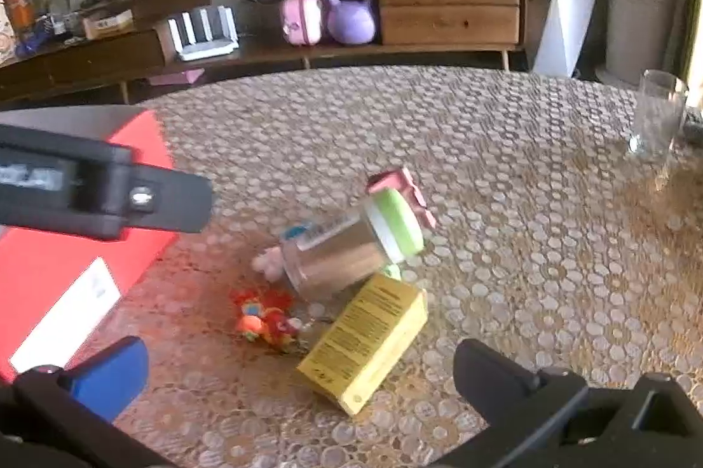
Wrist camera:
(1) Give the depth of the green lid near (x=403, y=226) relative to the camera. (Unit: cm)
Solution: Maybe 26.6 centimeters.
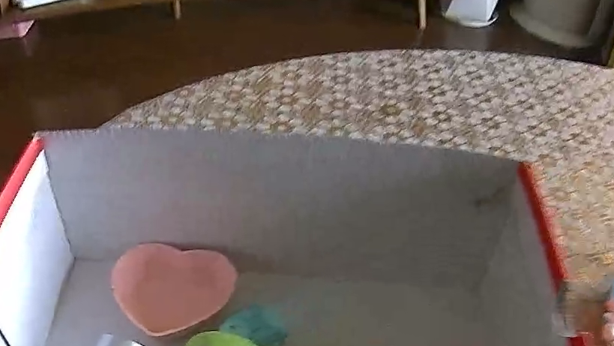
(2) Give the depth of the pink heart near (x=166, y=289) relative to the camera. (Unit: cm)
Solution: Maybe 34.0 centimeters.
